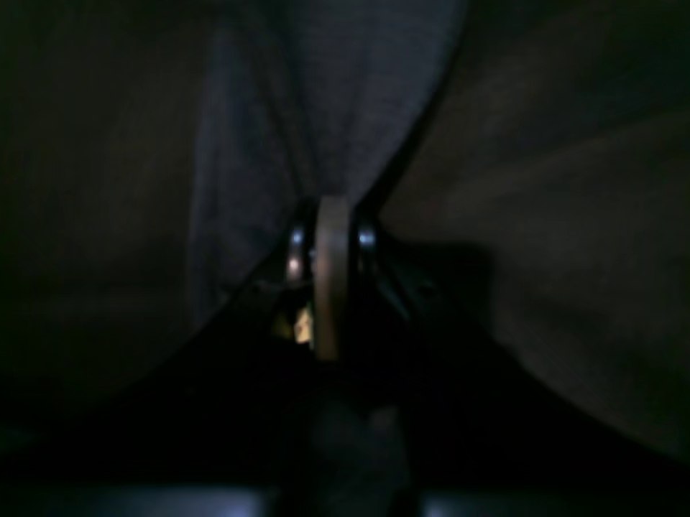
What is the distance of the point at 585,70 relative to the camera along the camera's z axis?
0.102m

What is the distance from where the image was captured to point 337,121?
4.50 inches

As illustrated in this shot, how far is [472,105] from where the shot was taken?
0.107 meters

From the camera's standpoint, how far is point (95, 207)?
0.131 meters

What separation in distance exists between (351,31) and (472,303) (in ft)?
0.276

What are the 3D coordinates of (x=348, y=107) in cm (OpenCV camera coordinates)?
(0.1, -4.3, 11.3)

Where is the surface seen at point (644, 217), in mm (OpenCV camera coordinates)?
(78, -11, 103)

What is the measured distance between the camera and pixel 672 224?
0.102 meters

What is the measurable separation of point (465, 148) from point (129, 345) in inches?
4.95

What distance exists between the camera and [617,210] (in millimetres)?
104

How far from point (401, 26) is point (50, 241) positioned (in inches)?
5.29

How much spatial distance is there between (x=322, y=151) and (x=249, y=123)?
0.95 inches

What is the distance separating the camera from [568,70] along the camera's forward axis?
0.103 meters

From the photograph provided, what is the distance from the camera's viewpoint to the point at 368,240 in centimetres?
9.7

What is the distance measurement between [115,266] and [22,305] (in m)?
0.042

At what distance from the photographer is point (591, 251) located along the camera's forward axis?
0.348 feet

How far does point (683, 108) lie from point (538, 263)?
5.2 centimetres

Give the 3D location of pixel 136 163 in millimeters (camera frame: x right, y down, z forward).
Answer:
(-68, -31, 126)
